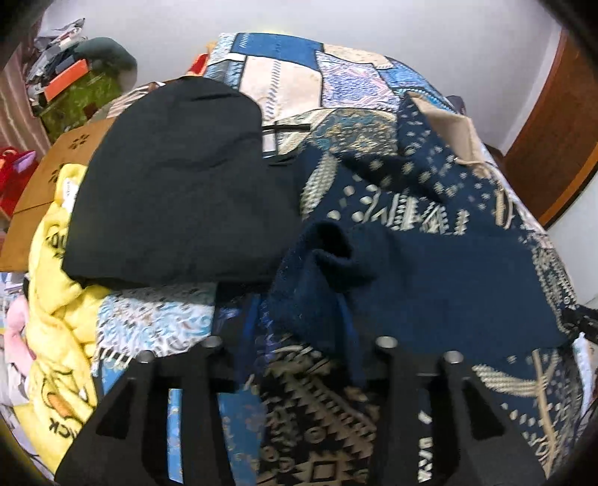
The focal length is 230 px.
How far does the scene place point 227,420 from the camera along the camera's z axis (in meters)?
0.129

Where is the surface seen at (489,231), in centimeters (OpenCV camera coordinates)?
(20.8, -1.1, 18.6)

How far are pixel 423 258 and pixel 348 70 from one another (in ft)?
1.728

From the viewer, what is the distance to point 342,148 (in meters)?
0.277

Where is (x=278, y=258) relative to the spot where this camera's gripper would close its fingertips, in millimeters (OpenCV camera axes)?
(-13, -24, 13)

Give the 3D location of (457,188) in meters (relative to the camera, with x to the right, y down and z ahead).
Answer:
(0.176, -0.059, 0.205)

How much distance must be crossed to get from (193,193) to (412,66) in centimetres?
153.7

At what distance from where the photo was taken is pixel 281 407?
0.355ft

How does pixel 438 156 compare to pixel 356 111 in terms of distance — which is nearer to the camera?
pixel 438 156

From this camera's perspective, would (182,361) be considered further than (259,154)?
No

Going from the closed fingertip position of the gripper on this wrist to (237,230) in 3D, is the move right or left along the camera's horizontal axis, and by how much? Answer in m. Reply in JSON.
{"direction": "left", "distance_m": 0.039}

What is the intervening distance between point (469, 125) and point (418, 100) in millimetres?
145

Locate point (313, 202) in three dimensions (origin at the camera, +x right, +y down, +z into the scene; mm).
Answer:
(10, -26, 152)

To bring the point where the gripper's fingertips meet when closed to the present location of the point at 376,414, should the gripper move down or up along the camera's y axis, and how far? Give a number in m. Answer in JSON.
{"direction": "down", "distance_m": 0.067}

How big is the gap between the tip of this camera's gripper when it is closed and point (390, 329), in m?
0.064

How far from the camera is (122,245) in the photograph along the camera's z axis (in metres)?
0.128

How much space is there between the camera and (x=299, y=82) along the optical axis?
380mm

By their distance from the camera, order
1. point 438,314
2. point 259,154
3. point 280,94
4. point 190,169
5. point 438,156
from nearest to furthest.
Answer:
point 438,314
point 190,169
point 259,154
point 438,156
point 280,94

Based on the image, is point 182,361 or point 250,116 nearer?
point 182,361

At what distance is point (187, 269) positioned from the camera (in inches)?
5.38

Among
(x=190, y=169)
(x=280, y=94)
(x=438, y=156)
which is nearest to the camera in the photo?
(x=190, y=169)

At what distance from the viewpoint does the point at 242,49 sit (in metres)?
0.349

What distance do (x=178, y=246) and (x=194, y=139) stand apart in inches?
4.46

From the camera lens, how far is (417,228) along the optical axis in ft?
0.578

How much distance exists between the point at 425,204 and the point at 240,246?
0.166 metres

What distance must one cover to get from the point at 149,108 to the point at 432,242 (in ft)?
1.063

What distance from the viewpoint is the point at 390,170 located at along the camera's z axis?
0.622 ft
